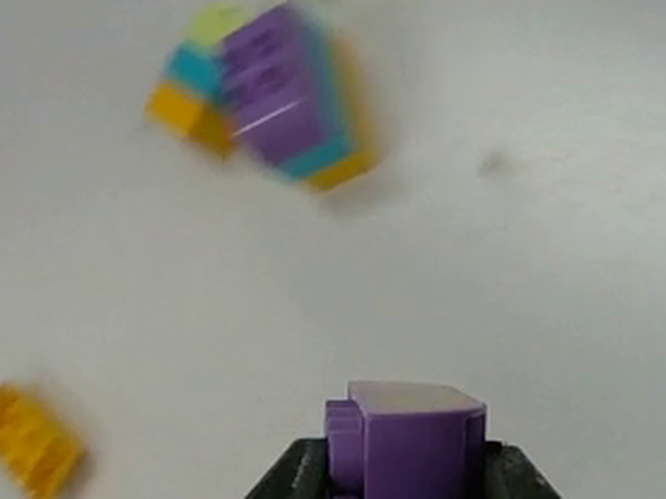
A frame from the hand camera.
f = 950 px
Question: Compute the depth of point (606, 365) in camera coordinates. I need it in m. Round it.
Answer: 0.34 m

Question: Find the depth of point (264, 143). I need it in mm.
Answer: 384 mm

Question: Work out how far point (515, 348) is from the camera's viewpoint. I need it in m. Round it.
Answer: 0.36 m

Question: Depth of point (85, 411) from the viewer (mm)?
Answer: 473 mm

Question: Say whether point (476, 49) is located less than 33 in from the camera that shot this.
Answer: yep

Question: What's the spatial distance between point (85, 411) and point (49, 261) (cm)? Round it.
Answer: 8 cm

